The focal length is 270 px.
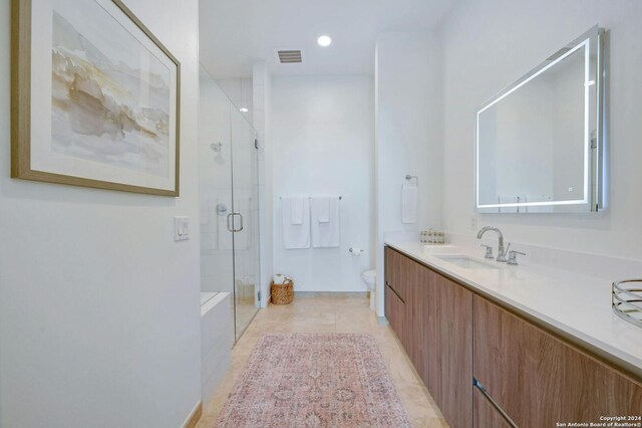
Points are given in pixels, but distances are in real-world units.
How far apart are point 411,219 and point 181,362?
6.76 ft

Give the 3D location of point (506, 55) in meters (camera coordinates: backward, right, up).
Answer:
(-1.62, 1.13, 0.97)

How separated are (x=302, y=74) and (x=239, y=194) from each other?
1784mm

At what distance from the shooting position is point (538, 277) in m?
1.10

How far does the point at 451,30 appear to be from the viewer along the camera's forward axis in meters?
2.27

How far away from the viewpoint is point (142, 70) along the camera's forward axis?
0.96 m

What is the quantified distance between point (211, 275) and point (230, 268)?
1.11ft

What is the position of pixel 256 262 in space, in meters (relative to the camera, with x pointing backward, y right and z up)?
(-2.86, -0.70, -0.53)

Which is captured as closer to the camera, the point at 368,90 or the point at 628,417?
the point at 628,417

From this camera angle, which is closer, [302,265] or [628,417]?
[628,417]

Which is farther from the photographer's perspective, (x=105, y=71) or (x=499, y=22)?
(x=499, y=22)

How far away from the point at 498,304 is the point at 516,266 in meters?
0.62

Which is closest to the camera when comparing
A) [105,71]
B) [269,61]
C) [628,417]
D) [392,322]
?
[628,417]

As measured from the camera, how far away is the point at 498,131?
1.70 m

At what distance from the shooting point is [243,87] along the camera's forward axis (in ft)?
10.6

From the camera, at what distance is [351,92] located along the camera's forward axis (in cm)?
328

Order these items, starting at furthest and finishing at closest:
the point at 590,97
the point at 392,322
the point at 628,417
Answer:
1. the point at 392,322
2. the point at 590,97
3. the point at 628,417

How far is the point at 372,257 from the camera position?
3.31 m

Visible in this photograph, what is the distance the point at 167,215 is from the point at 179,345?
0.59 metres

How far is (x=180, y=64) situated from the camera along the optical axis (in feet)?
3.94

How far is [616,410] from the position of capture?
20.2 inches

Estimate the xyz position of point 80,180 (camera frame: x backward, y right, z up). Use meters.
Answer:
(-0.72, -0.65, 0.09)

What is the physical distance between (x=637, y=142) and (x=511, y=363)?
890 millimetres
